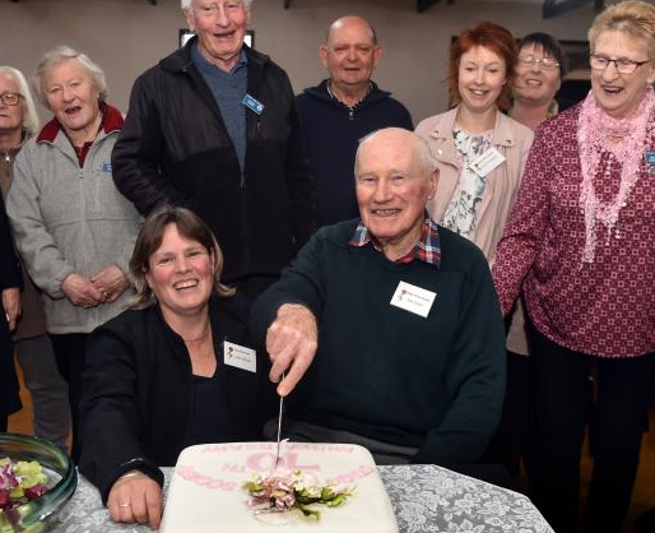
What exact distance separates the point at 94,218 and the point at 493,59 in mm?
1451

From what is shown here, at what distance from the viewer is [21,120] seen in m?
2.98

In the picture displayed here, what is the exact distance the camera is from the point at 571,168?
2.13 m

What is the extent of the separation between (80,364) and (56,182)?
2.08 ft

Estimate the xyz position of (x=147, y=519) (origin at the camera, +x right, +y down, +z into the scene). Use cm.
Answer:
(-28, 40, 118)

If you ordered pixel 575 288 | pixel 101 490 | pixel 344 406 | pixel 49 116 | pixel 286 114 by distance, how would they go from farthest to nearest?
1. pixel 49 116
2. pixel 286 114
3. pixel 575 288
4. pixel 344 406
5. pixel 101 490

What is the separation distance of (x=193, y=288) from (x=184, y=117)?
2.76 feet

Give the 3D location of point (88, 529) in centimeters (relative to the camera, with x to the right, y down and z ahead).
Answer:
(-37, 41, 115)

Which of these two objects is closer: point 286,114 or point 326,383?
point 326,383

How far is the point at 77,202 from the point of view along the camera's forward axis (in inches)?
102

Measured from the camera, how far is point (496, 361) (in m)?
1.75

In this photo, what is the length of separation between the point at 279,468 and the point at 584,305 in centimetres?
127

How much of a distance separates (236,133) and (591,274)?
1.20 metres

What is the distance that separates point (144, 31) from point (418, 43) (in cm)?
371

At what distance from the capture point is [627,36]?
2.04m

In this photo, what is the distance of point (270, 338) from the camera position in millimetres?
1485

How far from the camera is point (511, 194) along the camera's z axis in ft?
8.17

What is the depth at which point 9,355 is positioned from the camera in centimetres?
246

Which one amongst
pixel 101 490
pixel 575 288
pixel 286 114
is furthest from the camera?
pixel 286 114

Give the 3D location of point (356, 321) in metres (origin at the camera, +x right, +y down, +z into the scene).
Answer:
(0.07, 0.13, 1.79)

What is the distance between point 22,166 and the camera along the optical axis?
8.65 ft

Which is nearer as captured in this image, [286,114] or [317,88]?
[286,114]

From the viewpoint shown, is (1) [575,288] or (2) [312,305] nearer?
(2) [312,305]
